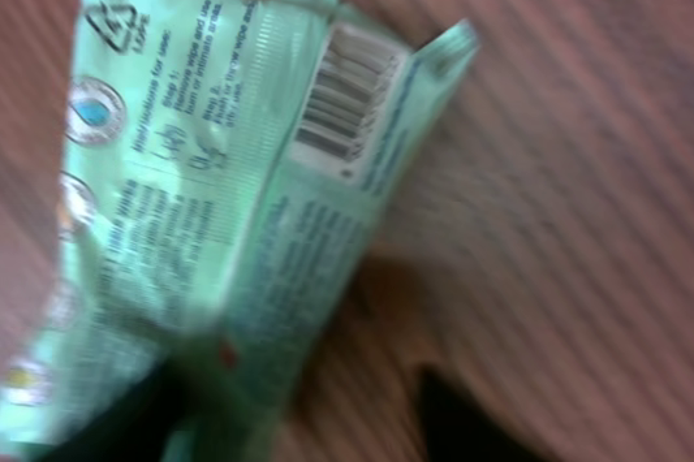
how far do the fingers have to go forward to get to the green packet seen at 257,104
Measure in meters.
0.017
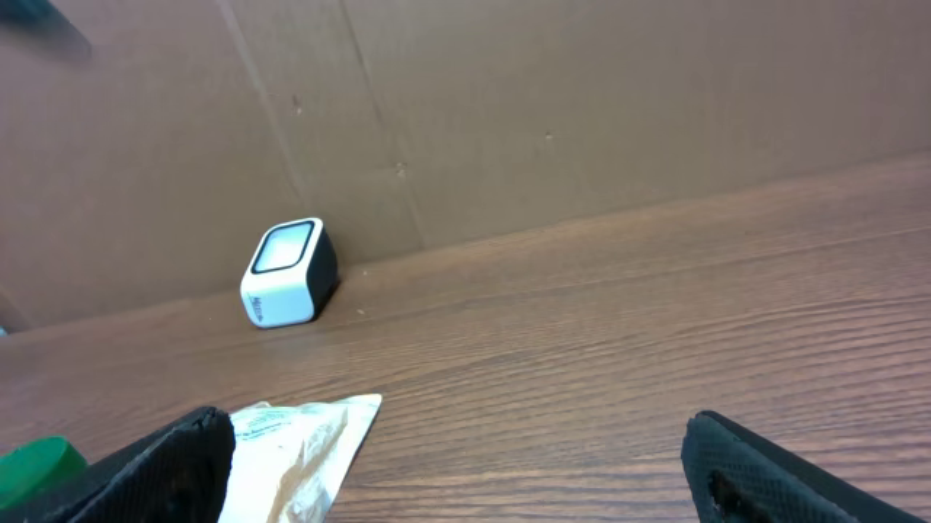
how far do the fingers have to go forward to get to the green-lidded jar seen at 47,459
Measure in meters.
0.139
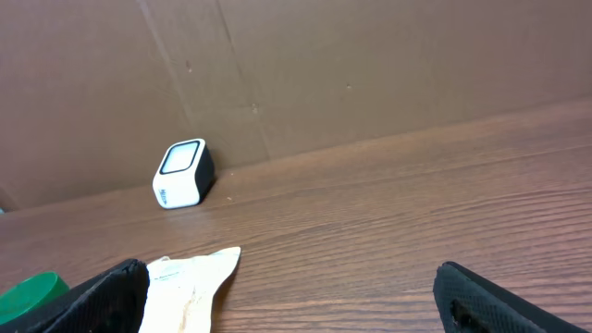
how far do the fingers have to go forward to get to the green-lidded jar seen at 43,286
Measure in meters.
0.150
